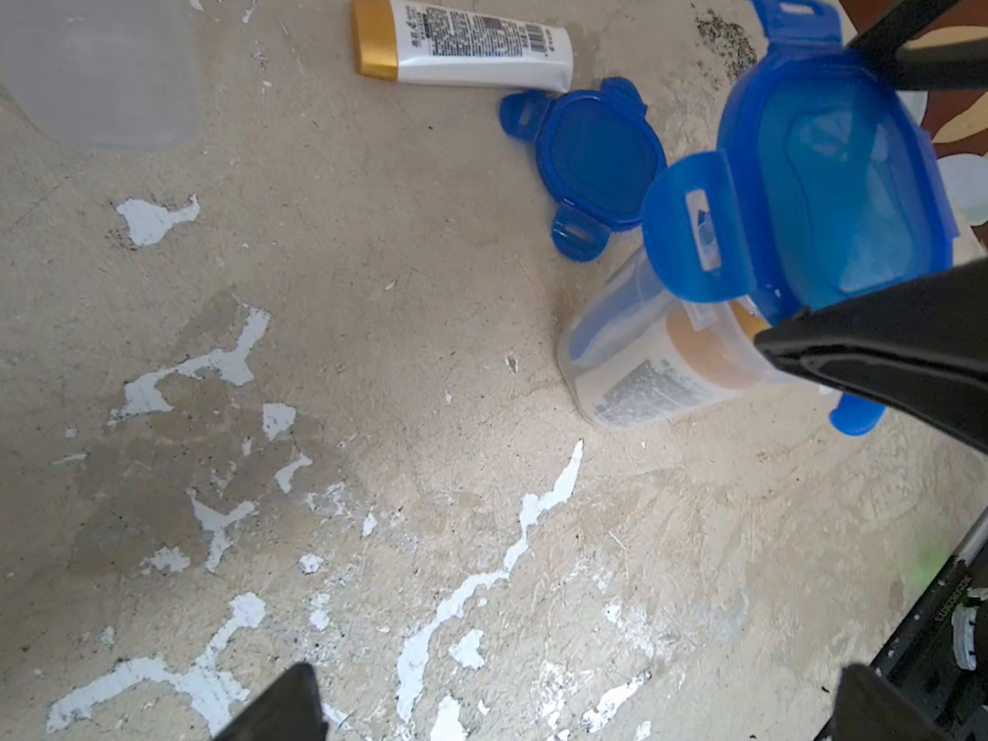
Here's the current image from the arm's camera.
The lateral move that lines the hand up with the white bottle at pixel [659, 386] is 3.3 cm to the right.
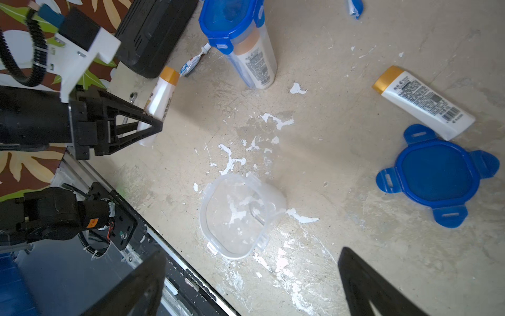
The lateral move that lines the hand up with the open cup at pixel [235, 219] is 3.1 cm to the left.
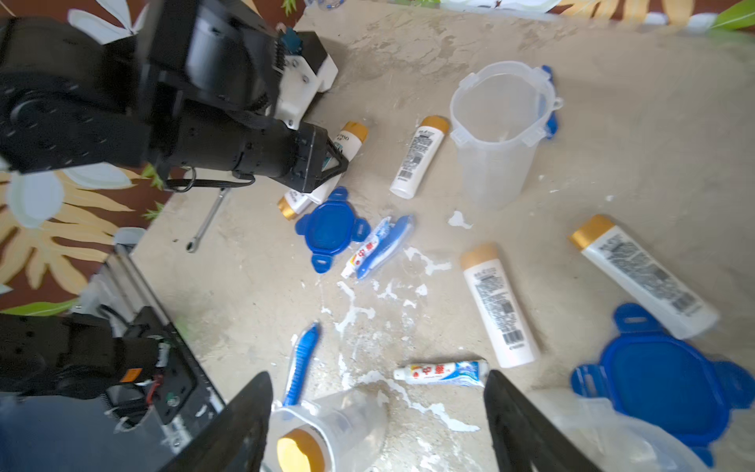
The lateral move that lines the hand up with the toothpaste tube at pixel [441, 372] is 6.9 cm to the right.
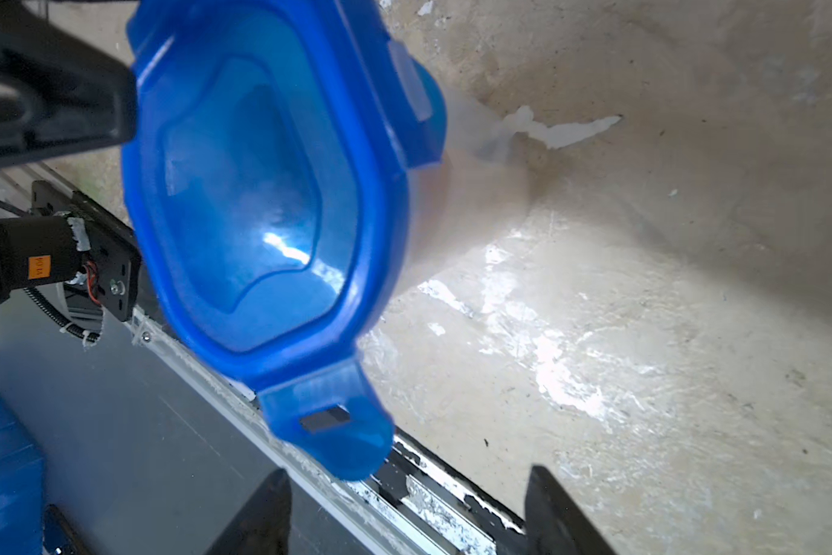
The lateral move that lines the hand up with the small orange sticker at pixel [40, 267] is 34.3 cm to the left.
